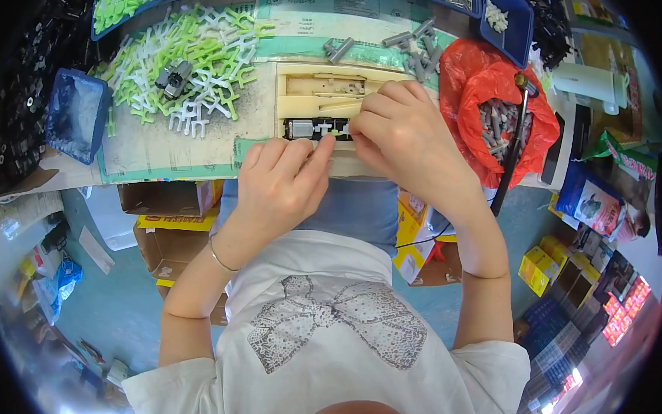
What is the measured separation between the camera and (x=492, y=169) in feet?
0.891

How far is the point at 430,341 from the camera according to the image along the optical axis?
0.184m

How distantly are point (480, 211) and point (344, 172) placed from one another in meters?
0.161

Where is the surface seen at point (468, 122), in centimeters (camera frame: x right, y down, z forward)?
(16.5, -10.0, 22.4)

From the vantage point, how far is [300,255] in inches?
13.06

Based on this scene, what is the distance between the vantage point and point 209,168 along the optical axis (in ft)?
0.783

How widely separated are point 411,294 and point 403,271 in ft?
2.633

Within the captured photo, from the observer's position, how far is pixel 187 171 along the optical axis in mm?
235

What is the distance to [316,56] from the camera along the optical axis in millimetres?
203

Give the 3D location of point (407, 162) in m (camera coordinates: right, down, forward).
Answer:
(0.059, -0.034, 0.167)

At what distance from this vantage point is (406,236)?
86.7 centimetres

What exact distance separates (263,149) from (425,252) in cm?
71.0

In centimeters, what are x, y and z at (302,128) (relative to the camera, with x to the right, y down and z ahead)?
(-2.8, -7.7, 21.4)

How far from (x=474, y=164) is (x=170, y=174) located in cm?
40.8

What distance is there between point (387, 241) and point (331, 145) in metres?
0.262

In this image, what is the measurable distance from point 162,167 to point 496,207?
492mm

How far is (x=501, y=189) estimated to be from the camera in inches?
11.60

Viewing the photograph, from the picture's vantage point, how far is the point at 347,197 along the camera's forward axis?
364 millimetres
